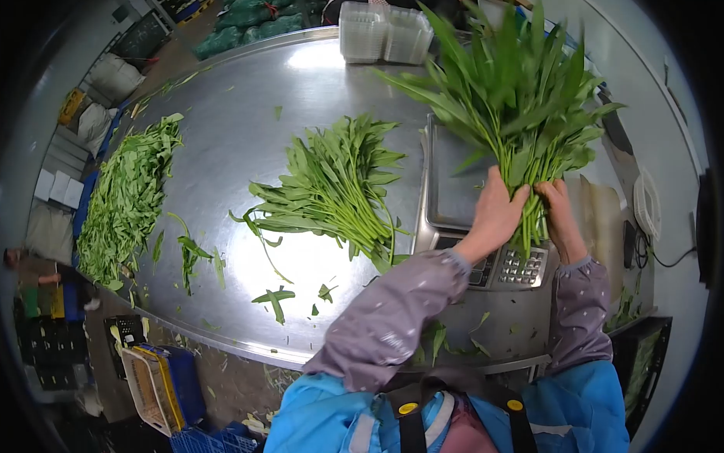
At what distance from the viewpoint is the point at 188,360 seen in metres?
1.107

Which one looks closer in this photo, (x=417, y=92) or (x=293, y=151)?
(x=417, y=92)

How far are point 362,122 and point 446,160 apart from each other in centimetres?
22.8

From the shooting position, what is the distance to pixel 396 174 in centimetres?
54.3

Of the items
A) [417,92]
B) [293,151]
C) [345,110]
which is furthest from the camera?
[345,110]

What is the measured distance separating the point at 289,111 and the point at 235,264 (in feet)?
1.503

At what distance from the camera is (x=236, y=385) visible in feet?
3.752

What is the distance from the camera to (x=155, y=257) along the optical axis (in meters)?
0.543

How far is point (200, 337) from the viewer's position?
0.446 meters

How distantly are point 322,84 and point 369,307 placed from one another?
2.210 feet

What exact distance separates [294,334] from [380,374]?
0.301m

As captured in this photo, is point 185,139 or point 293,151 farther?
point 185,139

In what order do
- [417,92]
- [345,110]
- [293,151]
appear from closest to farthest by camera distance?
[417,92] → [293,151] → [345,110]

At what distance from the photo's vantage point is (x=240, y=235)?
0.539 meters

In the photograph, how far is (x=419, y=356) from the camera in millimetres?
444

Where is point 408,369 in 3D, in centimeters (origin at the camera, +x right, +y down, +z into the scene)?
(10.5, 31.1, 44.4)

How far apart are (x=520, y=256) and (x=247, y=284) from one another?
611 mm

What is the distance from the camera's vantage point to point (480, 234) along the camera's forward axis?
0.261m

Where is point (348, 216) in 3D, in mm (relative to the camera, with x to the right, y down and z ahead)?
(-29, -21, 503)

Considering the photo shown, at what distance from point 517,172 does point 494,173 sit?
41 millimetres

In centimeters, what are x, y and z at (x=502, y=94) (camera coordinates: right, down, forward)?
(16.0, -15.0, 20.3)

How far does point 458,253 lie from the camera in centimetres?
25.8
